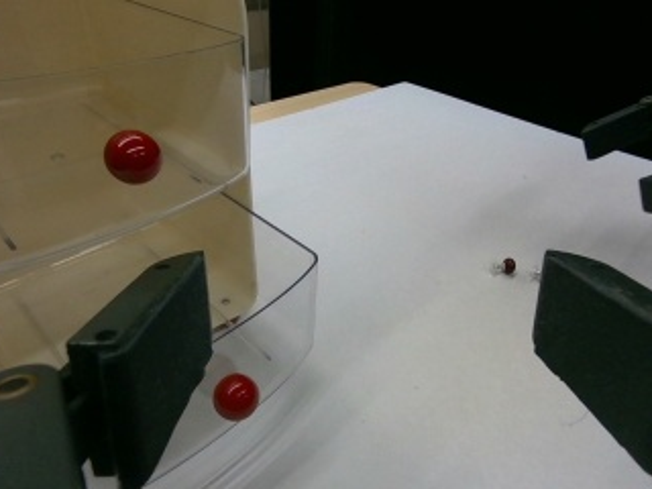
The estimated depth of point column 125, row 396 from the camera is 6.3 cm.
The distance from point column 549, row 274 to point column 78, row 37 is 29.3 cm.
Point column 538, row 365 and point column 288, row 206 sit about 22.9 cm from each other.
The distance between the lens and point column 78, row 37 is 26.7 cm.
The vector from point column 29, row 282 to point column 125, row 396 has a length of 25.3 cm.
